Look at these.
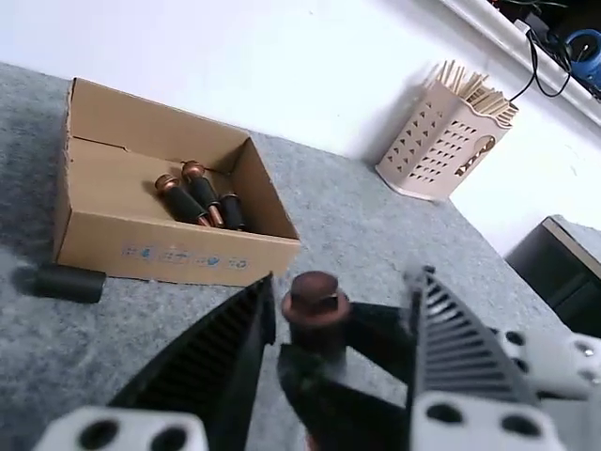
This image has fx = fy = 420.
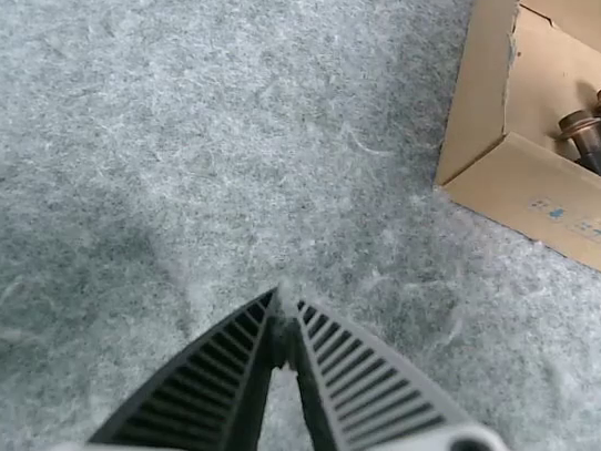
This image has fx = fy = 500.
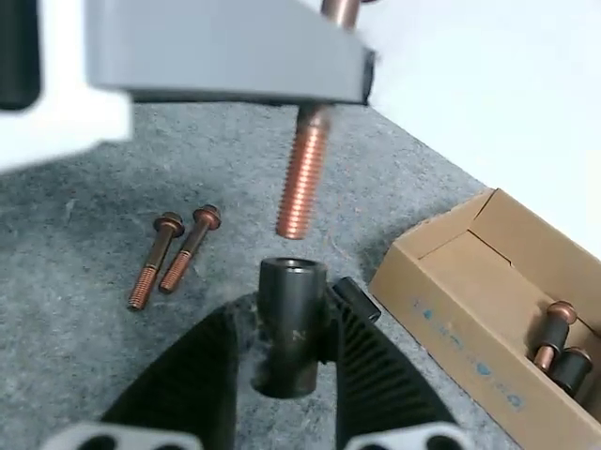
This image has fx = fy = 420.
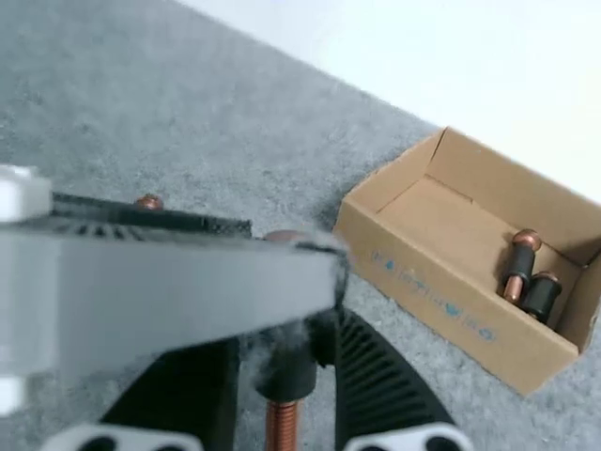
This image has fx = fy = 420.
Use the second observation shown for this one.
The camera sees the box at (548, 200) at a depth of 20 cm.
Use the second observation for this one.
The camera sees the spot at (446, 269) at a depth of 21 cm.
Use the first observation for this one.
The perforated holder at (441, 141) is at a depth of 64 cm.
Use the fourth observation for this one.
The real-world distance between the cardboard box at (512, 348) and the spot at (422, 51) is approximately 33 cm.
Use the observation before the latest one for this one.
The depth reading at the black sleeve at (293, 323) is 11 cm.
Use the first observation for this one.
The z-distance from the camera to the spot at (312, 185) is 53 cm.
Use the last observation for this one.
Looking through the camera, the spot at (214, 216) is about 31 cm away.
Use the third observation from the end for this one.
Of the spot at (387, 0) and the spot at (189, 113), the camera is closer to the spot at (189, 113).
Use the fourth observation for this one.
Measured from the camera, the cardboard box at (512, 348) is 24 cm away.
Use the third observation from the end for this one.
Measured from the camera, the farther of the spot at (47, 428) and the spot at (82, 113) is the spot at (82, 113).
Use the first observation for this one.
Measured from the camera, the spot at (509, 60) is 69 cm away.
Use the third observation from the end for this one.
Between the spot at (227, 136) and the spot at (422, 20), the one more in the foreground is the spot at (227, 136).
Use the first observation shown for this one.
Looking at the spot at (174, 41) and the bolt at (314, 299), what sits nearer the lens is the bolt at (314, 299).
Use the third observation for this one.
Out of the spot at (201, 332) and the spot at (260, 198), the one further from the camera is the spot at (260, 198).
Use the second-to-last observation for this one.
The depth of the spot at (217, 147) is 39 cm.
